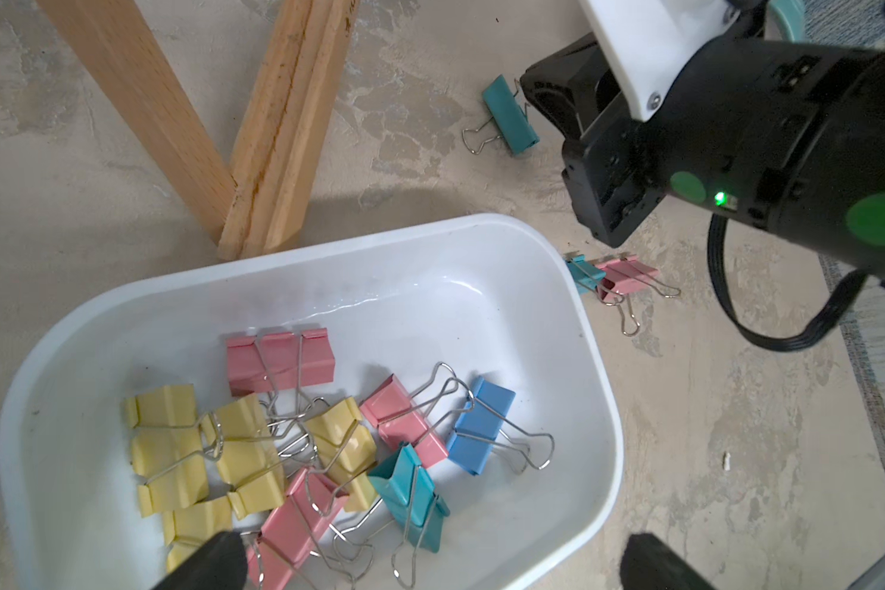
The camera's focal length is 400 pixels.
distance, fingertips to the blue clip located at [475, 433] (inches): 5.7
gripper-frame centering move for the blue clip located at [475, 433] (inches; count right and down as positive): 0.8, 2.9
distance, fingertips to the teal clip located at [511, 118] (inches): 11.1
